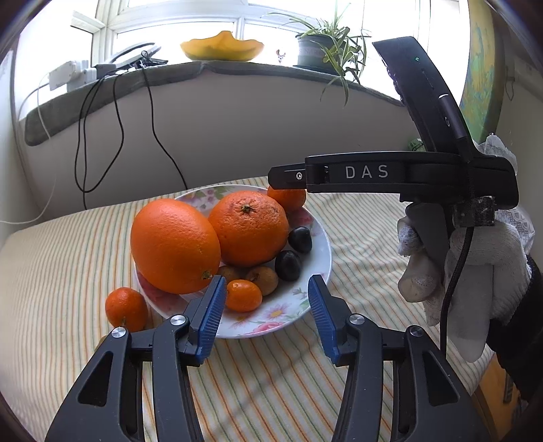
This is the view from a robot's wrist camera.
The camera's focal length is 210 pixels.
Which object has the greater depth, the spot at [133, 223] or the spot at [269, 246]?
spot at [269, 246]
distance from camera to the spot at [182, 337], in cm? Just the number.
6.5
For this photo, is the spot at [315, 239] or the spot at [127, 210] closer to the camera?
spot at [315, 239]
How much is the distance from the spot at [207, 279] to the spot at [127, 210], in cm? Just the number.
19.5
